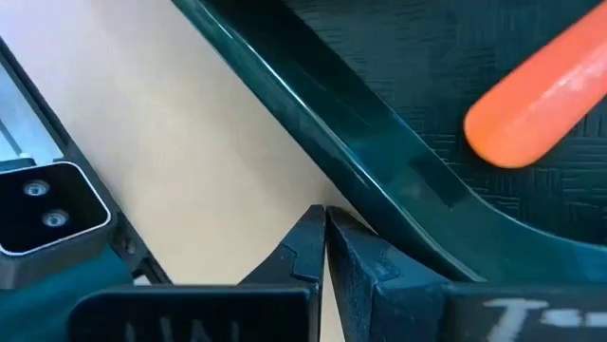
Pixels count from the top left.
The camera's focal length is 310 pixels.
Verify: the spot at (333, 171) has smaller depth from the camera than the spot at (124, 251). yes
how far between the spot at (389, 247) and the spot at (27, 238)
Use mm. 171
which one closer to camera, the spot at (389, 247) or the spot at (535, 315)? spot at (535, 315)
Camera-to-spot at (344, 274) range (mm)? 82
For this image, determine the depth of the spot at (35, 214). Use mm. 157
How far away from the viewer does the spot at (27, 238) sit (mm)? 147
